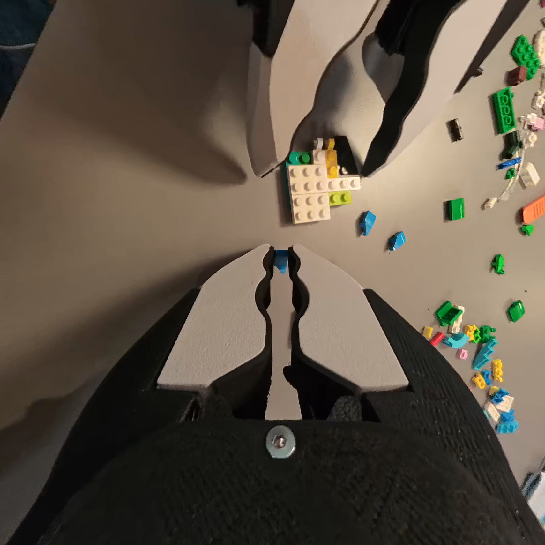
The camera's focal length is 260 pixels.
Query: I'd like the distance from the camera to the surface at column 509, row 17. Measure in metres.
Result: Roughly 0.09 metres from the viewpoint.
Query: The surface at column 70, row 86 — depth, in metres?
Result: 0.11 metres.
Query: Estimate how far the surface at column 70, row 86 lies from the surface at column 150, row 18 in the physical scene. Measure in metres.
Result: Just about 0.05 metres.
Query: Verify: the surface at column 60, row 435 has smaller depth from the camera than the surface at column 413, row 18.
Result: No
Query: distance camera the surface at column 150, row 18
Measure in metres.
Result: About 0.11 metres from the camera.
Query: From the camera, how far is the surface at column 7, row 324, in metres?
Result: Close to 0.12 metres.
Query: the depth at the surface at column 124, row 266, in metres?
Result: About 0.13 metres.
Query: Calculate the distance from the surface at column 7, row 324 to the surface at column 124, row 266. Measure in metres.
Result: approx 0.05 metres
